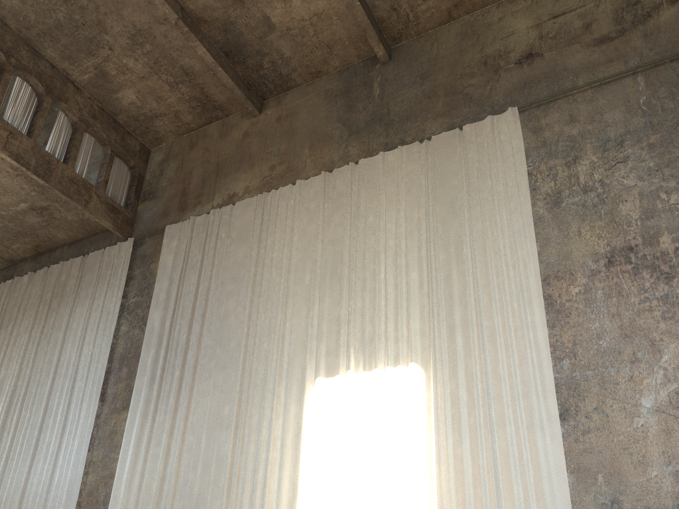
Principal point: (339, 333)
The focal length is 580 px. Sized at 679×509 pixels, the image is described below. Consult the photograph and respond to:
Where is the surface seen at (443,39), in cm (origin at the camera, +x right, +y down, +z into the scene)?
(202, -568, 1127)

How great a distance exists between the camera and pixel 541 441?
724 cm

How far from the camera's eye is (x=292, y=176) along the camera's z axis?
465 inches

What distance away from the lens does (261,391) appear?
9.76 meters

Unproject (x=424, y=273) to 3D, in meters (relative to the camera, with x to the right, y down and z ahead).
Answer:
(1.32, -0.94, 9.12)

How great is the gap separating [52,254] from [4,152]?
435 cm

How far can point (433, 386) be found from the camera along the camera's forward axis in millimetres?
8189

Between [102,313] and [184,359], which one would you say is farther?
[102,313]

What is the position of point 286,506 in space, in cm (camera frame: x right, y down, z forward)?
(-78, 257, 862)

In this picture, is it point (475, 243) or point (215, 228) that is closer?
point (475, 243)

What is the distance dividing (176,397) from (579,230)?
728 cm

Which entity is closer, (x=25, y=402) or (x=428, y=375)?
(x=428, y=375)

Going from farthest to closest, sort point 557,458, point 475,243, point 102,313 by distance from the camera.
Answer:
point 102,313, point 475,243, point 557,458

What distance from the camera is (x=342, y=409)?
887 cm

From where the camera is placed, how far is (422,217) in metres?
9.56

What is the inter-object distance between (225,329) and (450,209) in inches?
178

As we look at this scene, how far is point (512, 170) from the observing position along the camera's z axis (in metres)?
9.08

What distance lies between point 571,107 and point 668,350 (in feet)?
14.2

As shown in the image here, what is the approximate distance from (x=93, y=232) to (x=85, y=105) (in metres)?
2.95

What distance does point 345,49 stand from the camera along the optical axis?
39.4 feet

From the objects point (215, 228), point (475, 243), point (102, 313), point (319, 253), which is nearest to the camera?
point (475, 243)

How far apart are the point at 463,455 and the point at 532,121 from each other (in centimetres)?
558

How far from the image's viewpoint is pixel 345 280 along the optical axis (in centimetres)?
981
